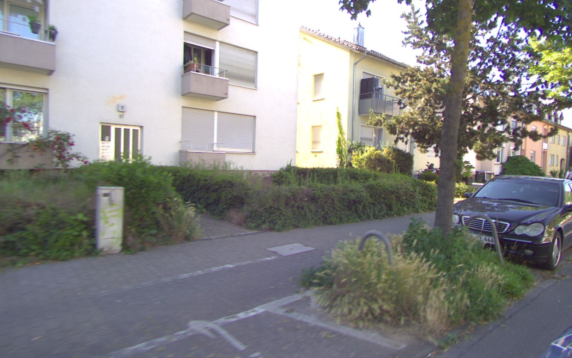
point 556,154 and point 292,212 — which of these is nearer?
point 292,212

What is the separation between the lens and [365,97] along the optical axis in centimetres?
2035

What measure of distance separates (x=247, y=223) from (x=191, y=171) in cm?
344

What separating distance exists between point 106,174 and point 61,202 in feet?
5.12

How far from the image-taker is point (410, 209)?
35.7ft

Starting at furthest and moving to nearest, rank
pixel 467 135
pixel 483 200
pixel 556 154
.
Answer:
pixel 556 154
pixel 467 135
pixel 483 200

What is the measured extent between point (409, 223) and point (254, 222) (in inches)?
159

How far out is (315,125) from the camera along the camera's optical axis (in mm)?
22225

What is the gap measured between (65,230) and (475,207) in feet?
21.4

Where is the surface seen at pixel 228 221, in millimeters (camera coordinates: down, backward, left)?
(915, -7819, 1274)

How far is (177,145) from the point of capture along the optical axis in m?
13.5

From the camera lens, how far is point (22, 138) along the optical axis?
423 inches

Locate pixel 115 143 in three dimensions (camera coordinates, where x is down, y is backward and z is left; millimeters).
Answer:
(-1204, -12165, 5967)

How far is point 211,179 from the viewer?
28.5 feet

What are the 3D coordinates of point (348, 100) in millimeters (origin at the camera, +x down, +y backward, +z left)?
(-4368, -20061, -3628)

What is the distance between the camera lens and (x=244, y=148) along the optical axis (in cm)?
1560

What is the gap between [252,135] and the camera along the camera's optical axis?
1587 centimetres

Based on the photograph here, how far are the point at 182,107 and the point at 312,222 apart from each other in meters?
8.20

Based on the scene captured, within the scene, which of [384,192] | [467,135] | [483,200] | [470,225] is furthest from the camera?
[467,135]

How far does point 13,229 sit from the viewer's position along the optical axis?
4.92m

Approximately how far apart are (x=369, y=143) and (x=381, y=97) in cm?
287

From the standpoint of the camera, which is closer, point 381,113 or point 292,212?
point 292,212

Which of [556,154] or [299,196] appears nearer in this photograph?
[299,196]
